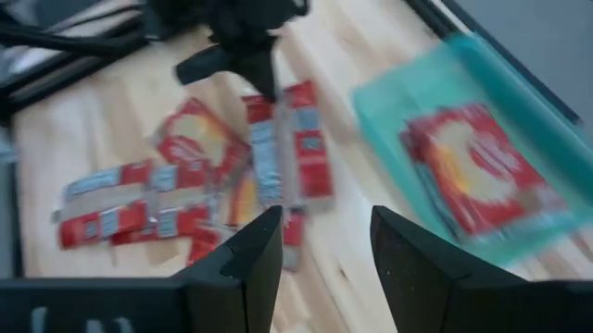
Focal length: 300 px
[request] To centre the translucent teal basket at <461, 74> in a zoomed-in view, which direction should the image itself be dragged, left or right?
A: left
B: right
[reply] A: left
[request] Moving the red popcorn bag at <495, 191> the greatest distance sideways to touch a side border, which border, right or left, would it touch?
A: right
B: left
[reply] B: left
